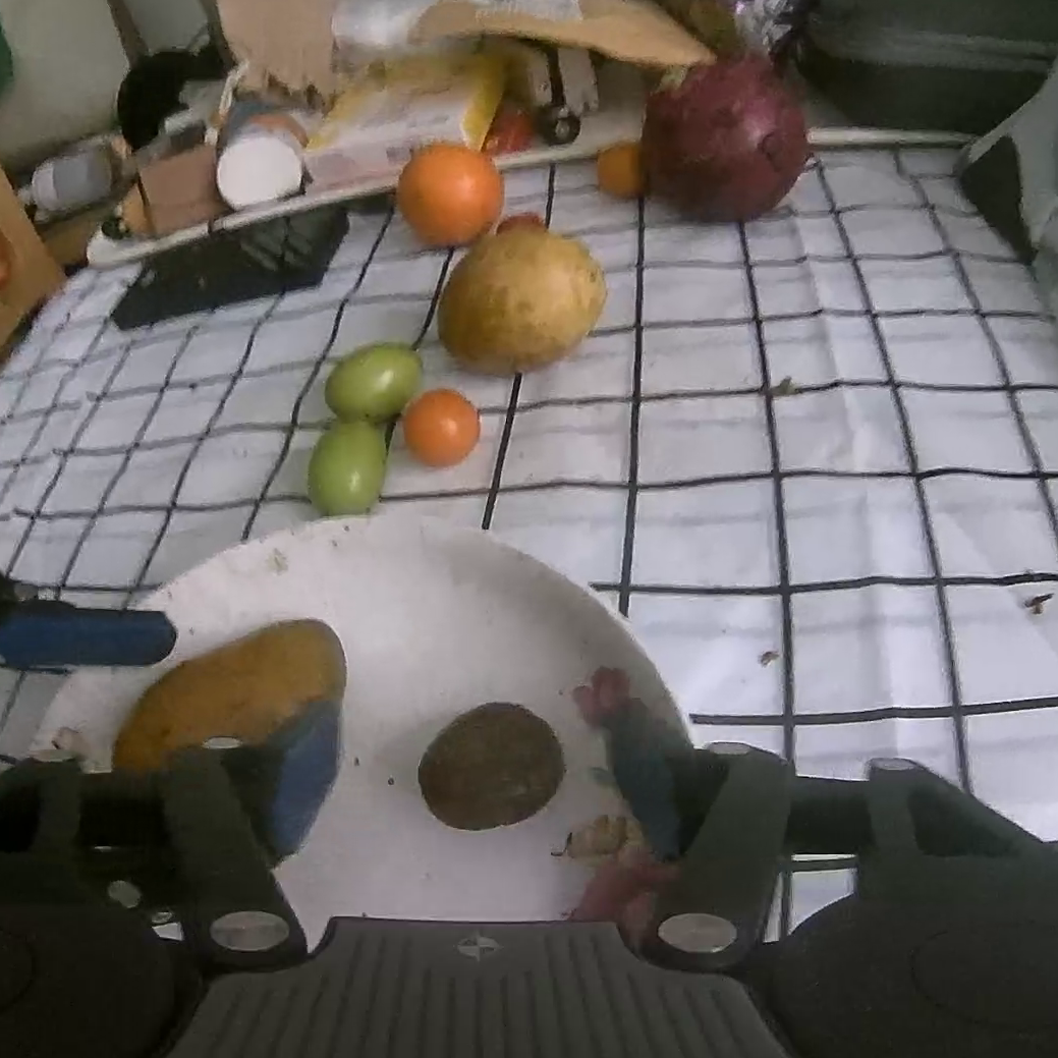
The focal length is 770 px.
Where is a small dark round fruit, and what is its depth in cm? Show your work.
Location: (494, 765)
Edge pixels: (425, 801), (555, 736)
Size in the image = √((555 - 425)² + (801 - 736)²) = 145 px
Physical size ≈ 3.5 cm
Depth = focal length × physical size / size in the image = 770 × 3.5 / 145 = 18.6 cm
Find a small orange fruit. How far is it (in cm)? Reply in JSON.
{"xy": [448, 190], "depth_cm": 33.1}
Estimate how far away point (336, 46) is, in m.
0.448
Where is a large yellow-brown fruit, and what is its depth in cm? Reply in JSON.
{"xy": [522, 300], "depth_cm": 25.3}
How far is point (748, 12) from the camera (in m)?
0.332
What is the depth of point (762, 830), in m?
0.072
